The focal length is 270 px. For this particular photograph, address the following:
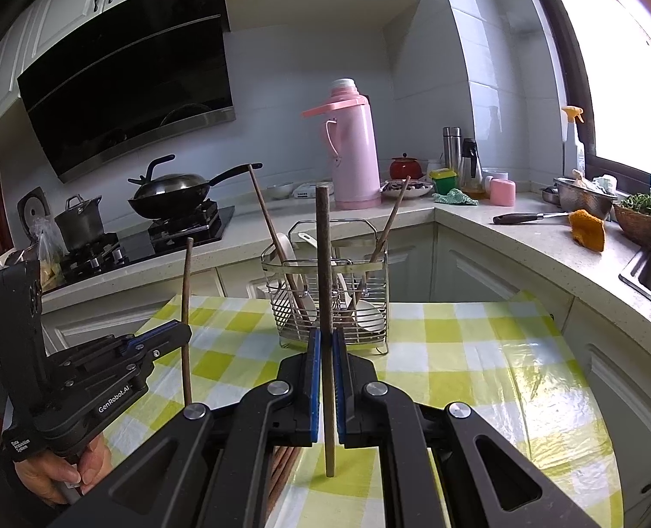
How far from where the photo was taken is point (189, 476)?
4.1 cm

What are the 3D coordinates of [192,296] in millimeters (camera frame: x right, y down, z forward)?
(-324, 78, 587)

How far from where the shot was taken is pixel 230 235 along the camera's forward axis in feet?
2.182

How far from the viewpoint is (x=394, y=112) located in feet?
3.648

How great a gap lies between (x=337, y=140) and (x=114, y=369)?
2.239ft

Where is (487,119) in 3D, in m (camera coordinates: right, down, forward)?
(0.558, -0.502, 0.690)

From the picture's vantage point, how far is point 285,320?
1.234 feet

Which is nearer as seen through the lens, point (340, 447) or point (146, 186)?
point (340, 447)

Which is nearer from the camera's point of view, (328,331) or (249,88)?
(328,331)

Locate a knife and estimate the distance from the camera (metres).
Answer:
(529,218), 0.472 metres

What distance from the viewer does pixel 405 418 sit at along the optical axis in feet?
0.203

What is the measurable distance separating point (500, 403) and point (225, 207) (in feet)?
3.576

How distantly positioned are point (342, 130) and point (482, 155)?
19.62 inches

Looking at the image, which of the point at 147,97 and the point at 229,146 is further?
the point at 229,146

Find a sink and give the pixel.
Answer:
(650, 272)

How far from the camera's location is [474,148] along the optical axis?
643mm

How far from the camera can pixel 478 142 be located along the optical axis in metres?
0.713

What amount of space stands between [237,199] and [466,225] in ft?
3.028

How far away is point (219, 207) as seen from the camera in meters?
1.080
